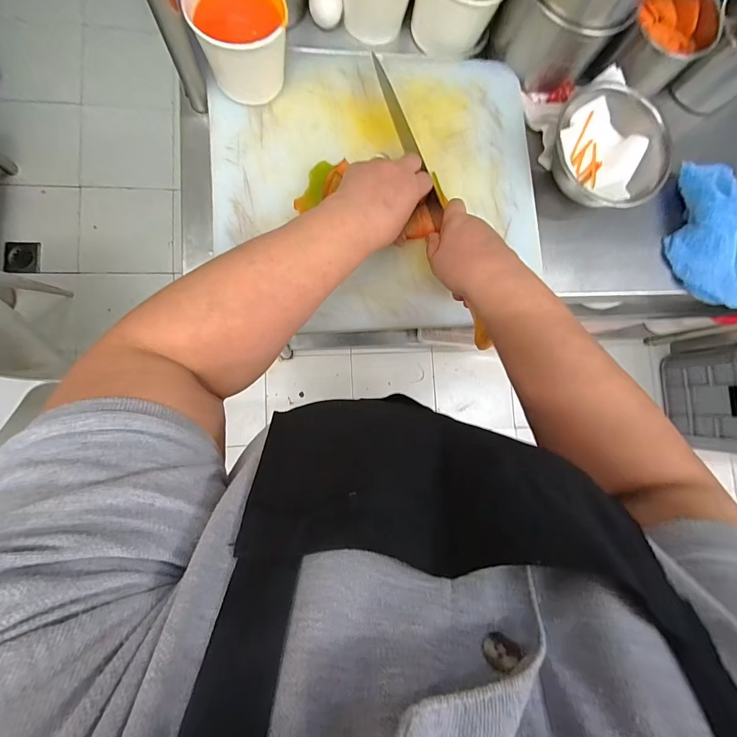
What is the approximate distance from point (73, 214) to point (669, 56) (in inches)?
65.17

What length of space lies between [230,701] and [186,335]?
195mm

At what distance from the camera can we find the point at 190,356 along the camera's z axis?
0.241 meters

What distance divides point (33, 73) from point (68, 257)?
2.230 ft

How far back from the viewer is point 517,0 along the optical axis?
430 millimetres

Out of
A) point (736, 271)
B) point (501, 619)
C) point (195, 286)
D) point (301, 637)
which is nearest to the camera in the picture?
point (301, 637)

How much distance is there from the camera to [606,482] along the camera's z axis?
0.258 meters

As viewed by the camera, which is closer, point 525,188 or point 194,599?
point 194,599

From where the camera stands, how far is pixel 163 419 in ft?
0.615

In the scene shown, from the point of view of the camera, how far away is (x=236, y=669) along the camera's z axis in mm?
114

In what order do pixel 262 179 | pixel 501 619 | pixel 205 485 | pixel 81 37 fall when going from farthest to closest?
1. pixel 81 37
2. pixel 262 179
3. pixel 205 485
4. pixel 501 619

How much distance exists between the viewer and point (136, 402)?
19.0 cm

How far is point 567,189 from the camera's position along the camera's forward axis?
0.464 metres

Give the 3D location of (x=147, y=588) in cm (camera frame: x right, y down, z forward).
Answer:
(-7.4, 7.4, 12.1)

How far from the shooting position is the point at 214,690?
0.107m

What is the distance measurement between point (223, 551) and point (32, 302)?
1.514 metres

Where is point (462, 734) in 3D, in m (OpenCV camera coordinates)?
(0.024, 0.094, 0.092)

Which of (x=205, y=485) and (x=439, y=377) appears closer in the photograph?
(x=205, y=485)

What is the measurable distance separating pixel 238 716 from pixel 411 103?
0.551 metres

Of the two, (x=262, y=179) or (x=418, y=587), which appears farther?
(x=262, y=179)

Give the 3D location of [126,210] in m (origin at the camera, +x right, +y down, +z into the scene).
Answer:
(-0.890, -0.581, 1.320)

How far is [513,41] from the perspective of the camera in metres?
0.456

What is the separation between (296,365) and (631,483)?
112.9 cm
